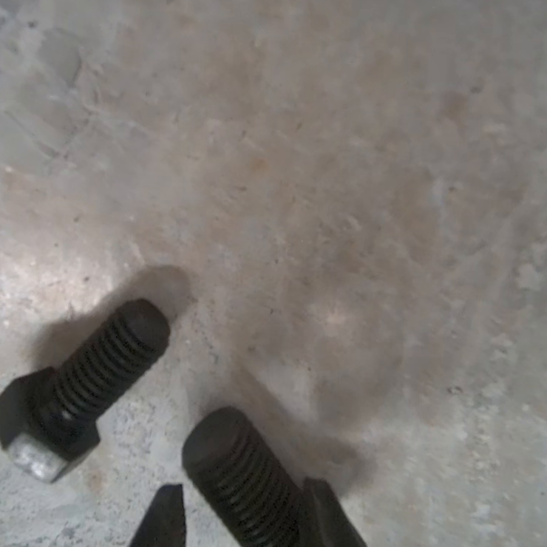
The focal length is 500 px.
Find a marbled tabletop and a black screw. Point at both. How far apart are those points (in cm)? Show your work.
Marbled tabletop: pixel (324, 58), depth ≈ 7.8 cm
Black screw: pixel (236, 499), depth ≈ 9.4 cm
Difference in the image plane ≈ 7.4 cm
Depth difference = 9.4 - 7.8 = 1.6 cm
Total distance = sqrt(difference in the image plane^2 + depth difference^2) = sqrt(7.4^2 + 1.6^2) = 7.6 cm
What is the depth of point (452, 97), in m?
0.080
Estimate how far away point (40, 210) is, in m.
0.087
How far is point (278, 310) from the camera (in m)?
0.096
